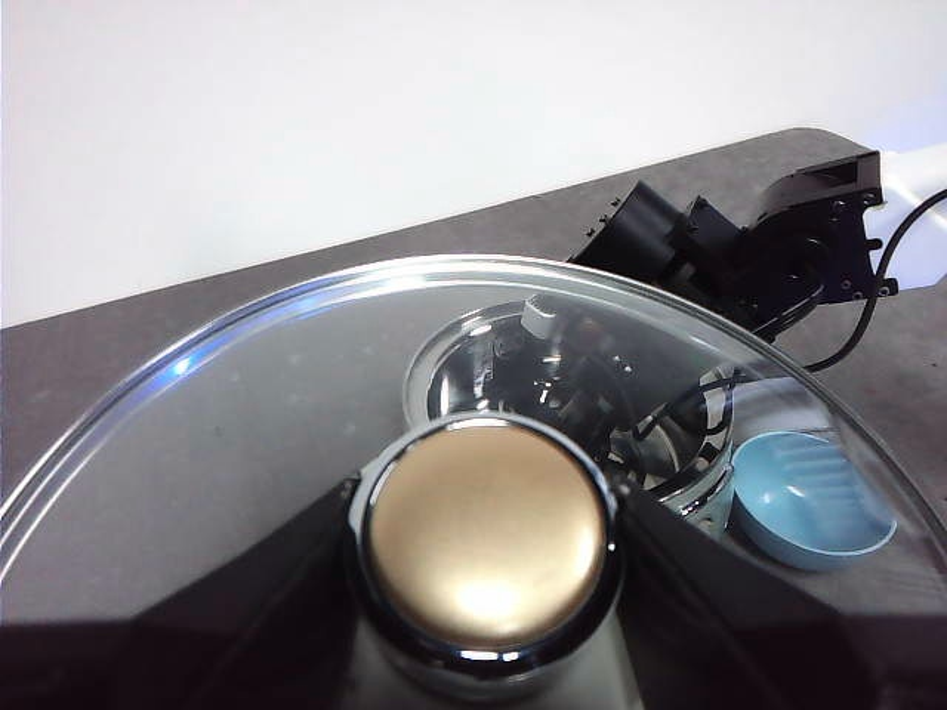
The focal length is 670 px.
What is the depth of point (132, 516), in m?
0.194
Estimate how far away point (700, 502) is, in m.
0.424
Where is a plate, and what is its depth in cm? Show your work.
Pixel: (810, 499)
Opposite edges: (749, 440), (850, 561)
Size in the image = sqrt((850 - 749)**2 + (561 - 440)**2) = 158 px
Real size ~ 11.5 cm
Depth = focal length * real size / size in the image = 670 * 11.5 / 158 = 48.8 cm
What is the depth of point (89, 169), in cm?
72.7
